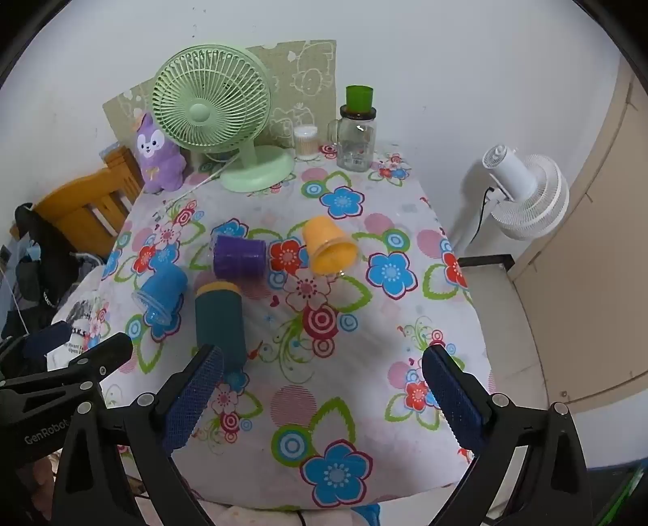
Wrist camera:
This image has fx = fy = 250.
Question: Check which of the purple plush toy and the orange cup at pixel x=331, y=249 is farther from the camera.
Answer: purple plush toy

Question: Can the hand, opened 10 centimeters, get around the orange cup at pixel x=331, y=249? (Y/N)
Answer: Y

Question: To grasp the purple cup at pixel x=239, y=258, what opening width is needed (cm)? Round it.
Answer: 8

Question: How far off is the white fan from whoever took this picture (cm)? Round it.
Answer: 49

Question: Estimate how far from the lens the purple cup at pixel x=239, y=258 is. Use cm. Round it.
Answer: 34

